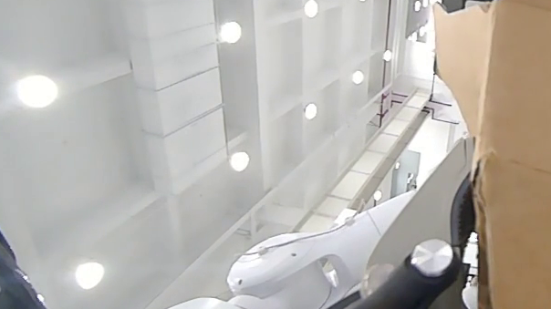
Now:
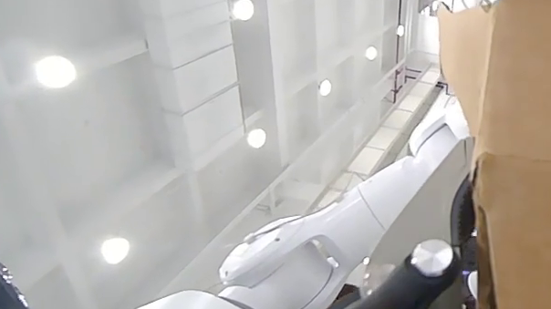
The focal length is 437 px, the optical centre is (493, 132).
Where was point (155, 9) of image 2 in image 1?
[141, 30]
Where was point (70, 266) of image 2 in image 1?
[43, 290]
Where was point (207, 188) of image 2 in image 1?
[186, 211]
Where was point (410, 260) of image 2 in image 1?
on the gripper
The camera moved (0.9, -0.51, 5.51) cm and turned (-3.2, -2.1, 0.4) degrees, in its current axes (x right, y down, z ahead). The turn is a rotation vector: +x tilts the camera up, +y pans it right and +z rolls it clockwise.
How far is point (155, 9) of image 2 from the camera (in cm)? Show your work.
Same point in image 1: (141, 30)
Lens distortion: too large to triangulate
Depth by eye ~ 393.5 cm
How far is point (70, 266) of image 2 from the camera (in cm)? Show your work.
Same point in image 1: (43, 290)
Lens distortion: too large to triangulate
Depth by eye ~ 367.1 cm
